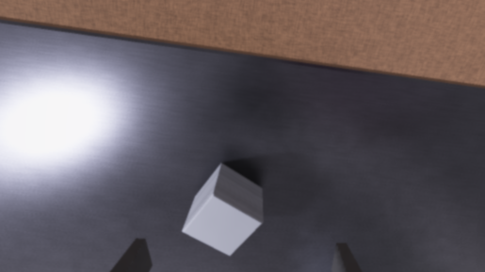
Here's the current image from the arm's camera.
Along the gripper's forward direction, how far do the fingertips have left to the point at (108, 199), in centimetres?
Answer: About 7.7 centimetres along the axis.
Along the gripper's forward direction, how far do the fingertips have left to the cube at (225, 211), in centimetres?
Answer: About 4.1 centimetres along the axis.
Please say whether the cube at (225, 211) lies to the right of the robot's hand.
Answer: Nope
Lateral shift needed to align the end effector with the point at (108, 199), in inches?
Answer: I'd say 4.6 inches to the left.
